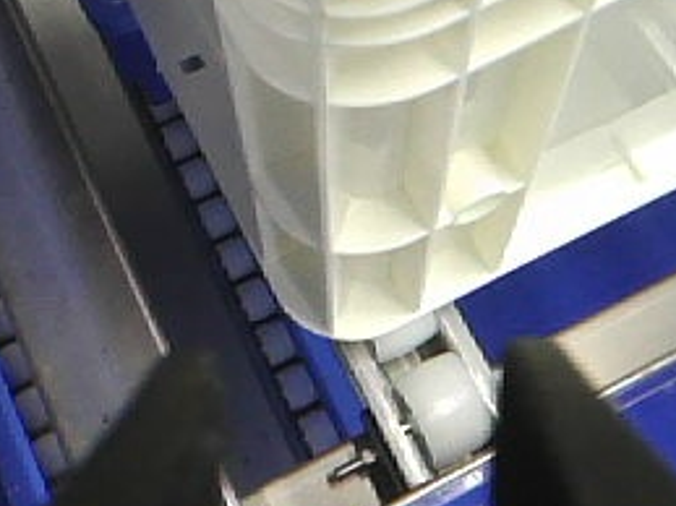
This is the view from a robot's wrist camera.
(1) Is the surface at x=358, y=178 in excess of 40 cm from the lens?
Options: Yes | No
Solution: No
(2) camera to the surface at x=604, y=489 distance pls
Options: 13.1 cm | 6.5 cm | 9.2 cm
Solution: 9.2 cm
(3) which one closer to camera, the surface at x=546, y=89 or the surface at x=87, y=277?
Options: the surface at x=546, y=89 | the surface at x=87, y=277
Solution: the surface at x=546, y=89
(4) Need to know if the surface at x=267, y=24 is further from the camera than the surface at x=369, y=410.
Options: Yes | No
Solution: No
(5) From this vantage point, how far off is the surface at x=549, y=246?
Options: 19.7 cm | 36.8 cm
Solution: 36.8 cm
